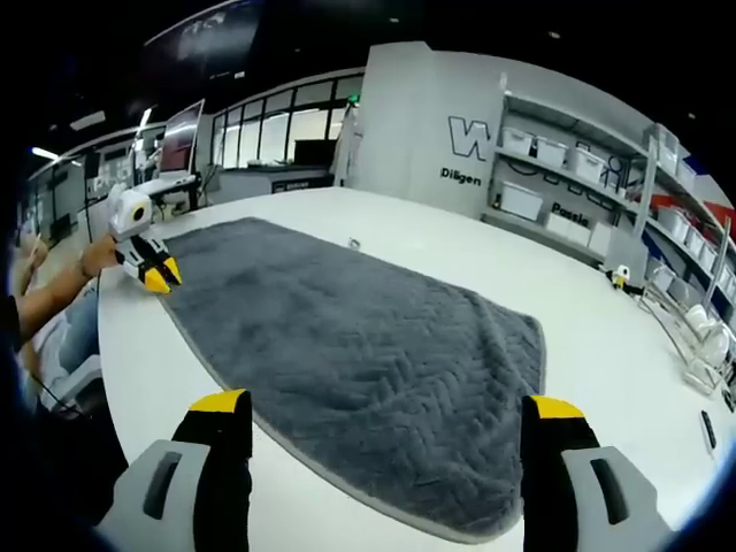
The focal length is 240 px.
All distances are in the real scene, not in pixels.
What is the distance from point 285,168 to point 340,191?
1.647 metres

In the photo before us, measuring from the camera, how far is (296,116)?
11.657 feet

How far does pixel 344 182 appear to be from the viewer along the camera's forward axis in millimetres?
2699

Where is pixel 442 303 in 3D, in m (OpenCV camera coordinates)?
(0.084, 0.022, 0.337)

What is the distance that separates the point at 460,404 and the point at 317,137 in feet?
14.744

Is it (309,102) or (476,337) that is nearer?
(476,337)

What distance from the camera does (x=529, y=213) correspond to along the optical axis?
6.250 feet

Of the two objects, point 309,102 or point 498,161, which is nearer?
point 498,161

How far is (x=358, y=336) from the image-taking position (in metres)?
0.254

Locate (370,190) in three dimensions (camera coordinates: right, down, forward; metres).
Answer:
(-0.143, -1.197, 2.839)

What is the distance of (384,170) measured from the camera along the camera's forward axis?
2.689 metres

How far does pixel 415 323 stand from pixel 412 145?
9.093 feet

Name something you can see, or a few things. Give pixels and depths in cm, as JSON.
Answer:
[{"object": "towel", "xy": [368, 345], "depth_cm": 24.4}]

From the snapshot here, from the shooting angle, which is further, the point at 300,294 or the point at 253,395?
the point at 300,294

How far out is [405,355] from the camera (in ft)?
0.778

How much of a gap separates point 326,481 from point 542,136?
9.689 feet

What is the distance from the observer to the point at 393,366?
8.76 inches

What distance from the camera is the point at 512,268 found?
531 millimetres
